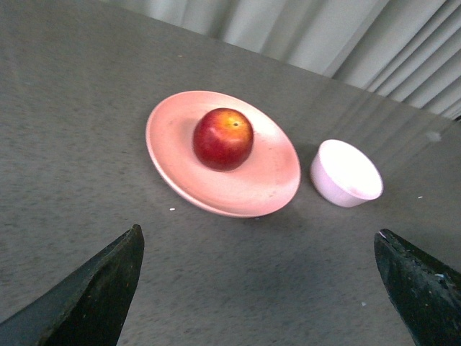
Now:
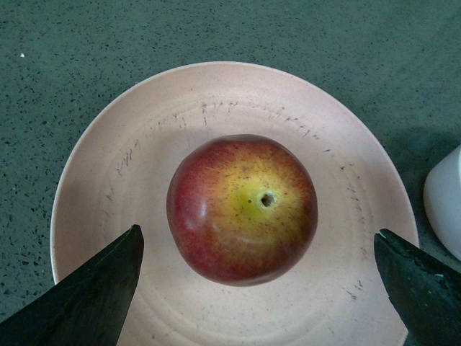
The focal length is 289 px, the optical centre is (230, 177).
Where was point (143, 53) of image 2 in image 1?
[176, 86]
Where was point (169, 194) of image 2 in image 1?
[196, 127]
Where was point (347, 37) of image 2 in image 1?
[278, 100]
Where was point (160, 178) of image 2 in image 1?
[184, 134]
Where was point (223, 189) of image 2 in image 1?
[220, 119]
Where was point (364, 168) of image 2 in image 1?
[280, 148]
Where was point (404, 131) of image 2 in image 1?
[304, 144]
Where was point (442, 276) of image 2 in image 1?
on the gripper
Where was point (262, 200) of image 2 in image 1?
[234, 124]
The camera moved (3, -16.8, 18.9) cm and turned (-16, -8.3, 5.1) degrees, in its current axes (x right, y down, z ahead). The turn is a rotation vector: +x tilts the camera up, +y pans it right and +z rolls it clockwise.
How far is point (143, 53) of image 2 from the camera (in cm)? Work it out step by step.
Same point in image 1: (176, 86)
Lens distortion: small
Corrected for the turn = (176, 86) rotated by (16, 8.3, -5.1) degrees = (202, -7)
Parallax in y = -7 − 53 = -60 px
Pixels from centre = -7 − 177 = -184 px
Depth = (focal length × move down − pixels from centre × move ahead) ÷ parallax = (289 × (-16.8) − (-184) × 18.9) ÷ (-60) = (-4855.2 − (-3477.6)) ÷ (-60) = -1377.6 ÷ (-60) = 23.0 cm
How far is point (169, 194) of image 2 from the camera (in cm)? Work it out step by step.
Same point in image 1: (196, 127)
Lens distortion: small
Corrected for the turn = (196, 127) rotated by (16, 8.3, -5.1) degrees = (229, 40)
Parallax in y = 40 − 194 = -154 px
Pixels from centre = 40 − 177 = -137 px
Depth = (focal length × move down − pixels from centre × move ahead) ÷ parallax = (289 × (-16.8) − (-137) × 18.9) ÷ (-154) = (-4855.2 − (-2589.3)) ÷ (-154) = -2265.9 ÷ (-154) = 14.7 cm
